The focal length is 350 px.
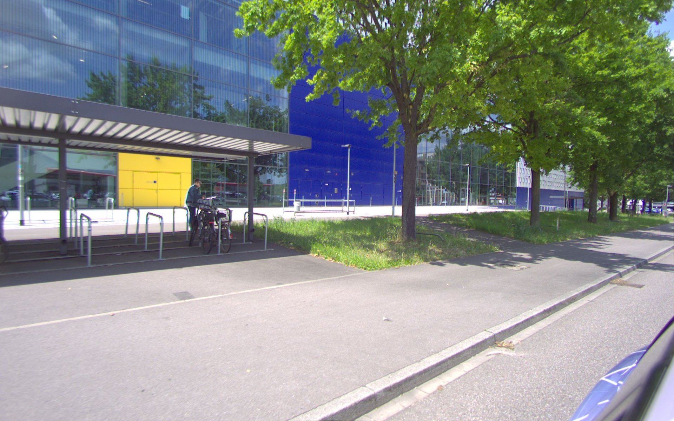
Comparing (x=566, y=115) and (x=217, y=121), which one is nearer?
(x=217, y=121)

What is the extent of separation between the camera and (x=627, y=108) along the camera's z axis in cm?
1530

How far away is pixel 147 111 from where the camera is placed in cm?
592

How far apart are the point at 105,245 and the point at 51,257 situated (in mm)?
1514

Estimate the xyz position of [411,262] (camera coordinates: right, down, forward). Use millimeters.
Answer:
(1787, 1226, 7913)

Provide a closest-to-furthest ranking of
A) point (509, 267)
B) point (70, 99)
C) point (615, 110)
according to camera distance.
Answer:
point (70, 99) → point (509, 267) → point (615, 110)

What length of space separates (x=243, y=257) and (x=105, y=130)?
144 inches

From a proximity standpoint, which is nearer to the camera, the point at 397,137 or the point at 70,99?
the point at 70,99

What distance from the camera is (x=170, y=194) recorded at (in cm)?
2156

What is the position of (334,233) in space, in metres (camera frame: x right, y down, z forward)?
(0.08, 0.89, 11.70)

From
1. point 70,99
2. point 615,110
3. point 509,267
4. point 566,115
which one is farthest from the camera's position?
point 615,110

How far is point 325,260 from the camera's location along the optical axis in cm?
769

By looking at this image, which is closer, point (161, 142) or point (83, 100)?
point (83, 100)

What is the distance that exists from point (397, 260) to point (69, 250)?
7196mm

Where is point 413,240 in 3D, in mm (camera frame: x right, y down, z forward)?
(2574, 1033, 11073)

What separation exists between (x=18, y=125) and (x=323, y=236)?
739 centimetres

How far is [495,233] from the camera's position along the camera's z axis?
15.0 meters

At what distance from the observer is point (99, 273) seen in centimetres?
575

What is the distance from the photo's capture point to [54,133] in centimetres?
695

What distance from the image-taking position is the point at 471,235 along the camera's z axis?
13.8 meters

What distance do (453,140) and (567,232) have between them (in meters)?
8.25

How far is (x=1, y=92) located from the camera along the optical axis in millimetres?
4740

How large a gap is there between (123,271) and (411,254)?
6.30 meters
